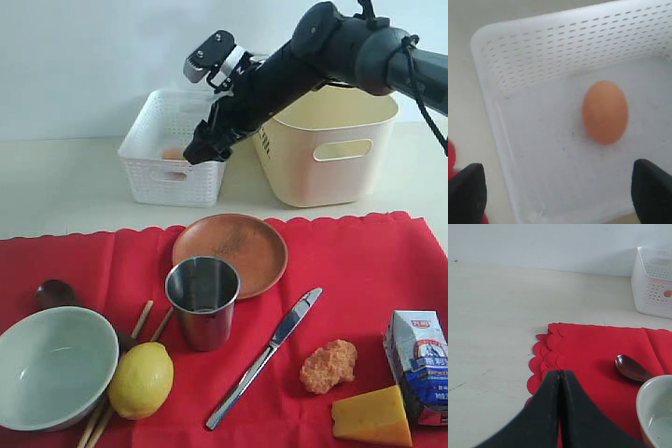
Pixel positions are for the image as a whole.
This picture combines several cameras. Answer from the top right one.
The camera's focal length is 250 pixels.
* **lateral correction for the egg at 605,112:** Right.
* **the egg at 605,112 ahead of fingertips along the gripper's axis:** 103 mm.
